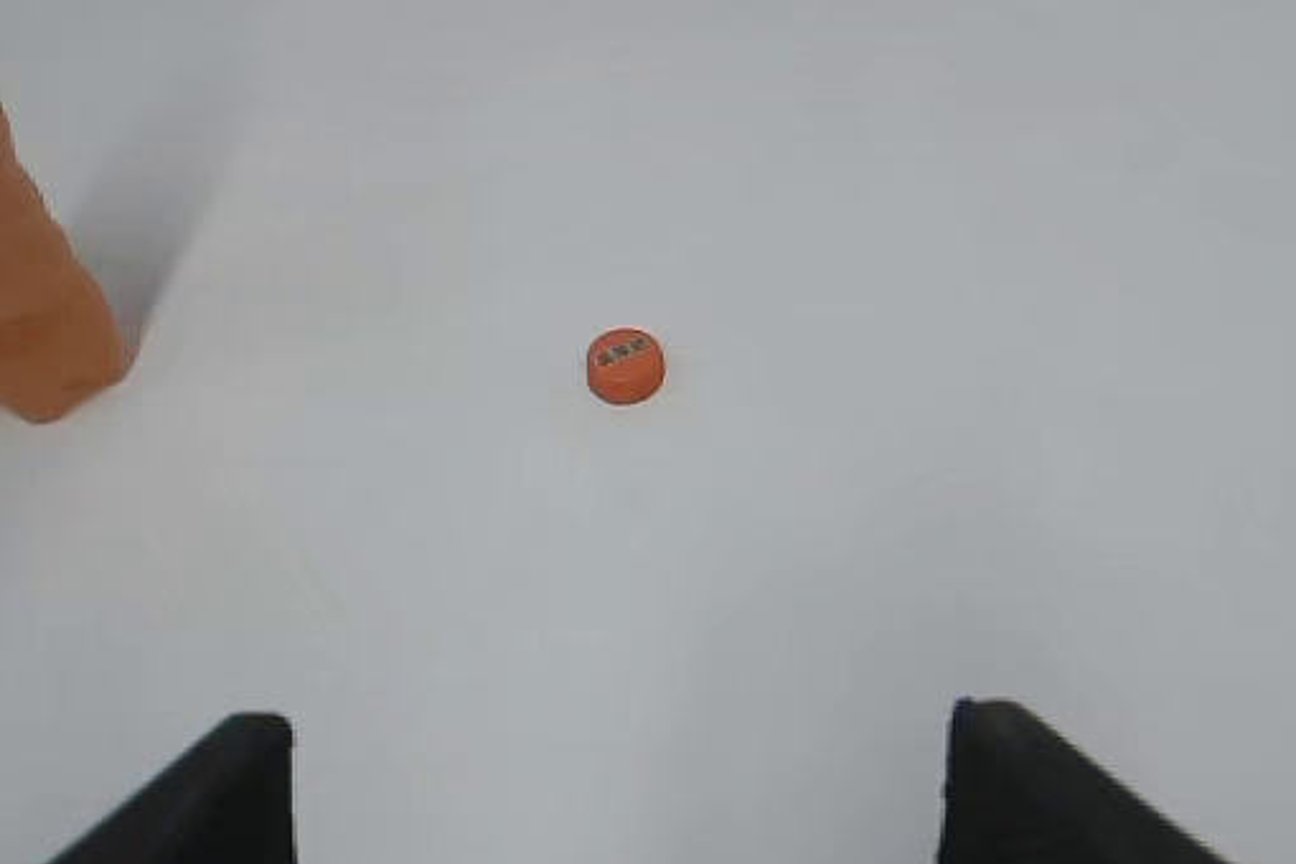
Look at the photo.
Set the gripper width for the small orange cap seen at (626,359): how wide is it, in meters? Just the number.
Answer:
0.028
